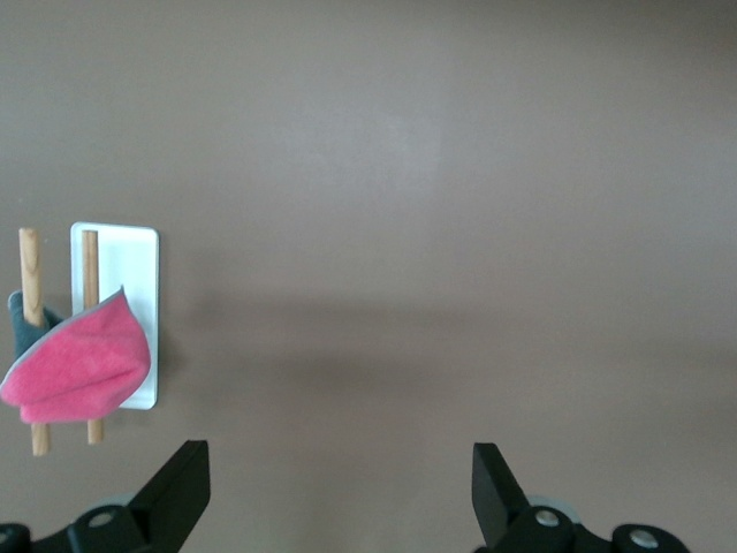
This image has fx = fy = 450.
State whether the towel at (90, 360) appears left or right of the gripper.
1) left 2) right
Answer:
1) left
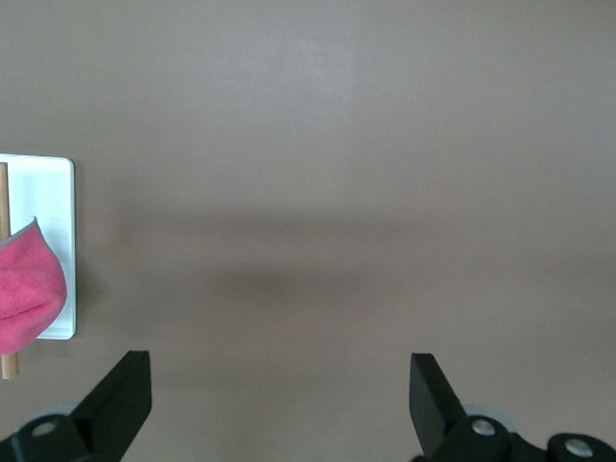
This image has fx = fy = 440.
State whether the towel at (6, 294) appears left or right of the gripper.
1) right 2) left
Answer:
2) left
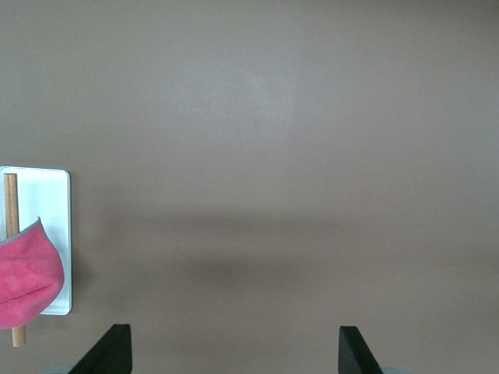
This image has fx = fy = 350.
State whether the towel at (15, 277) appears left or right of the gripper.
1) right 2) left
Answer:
2) left
